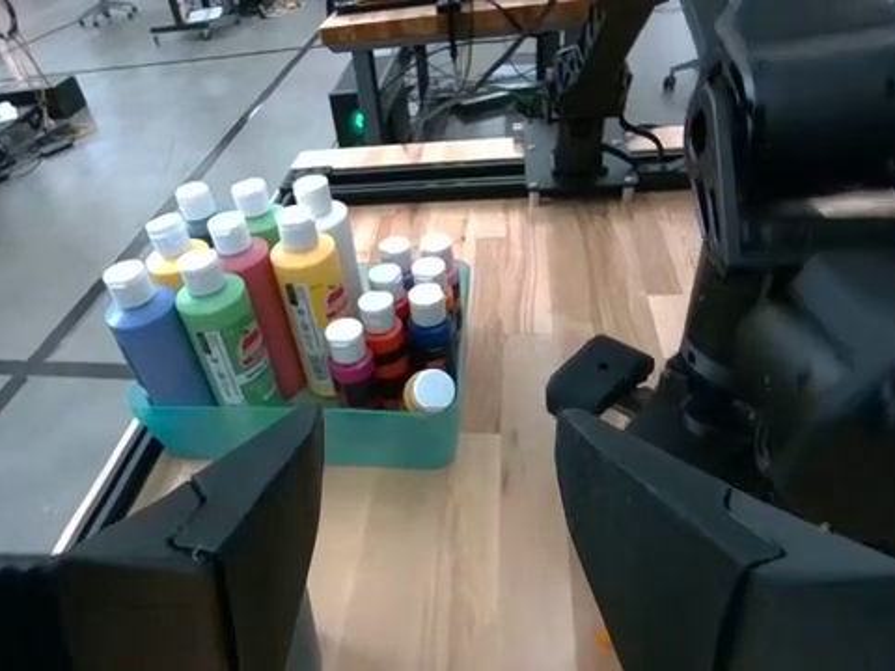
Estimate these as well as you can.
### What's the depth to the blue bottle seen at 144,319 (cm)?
Somewhere near 40.5cm.

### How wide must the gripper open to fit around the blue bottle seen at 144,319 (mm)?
I'd say 45mm.

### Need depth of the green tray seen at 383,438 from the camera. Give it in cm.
That's 42.8cm.

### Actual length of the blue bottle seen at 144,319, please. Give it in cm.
I'd say 11.1cm.

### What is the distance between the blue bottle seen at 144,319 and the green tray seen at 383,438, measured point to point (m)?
About 0.182m, straight-line.

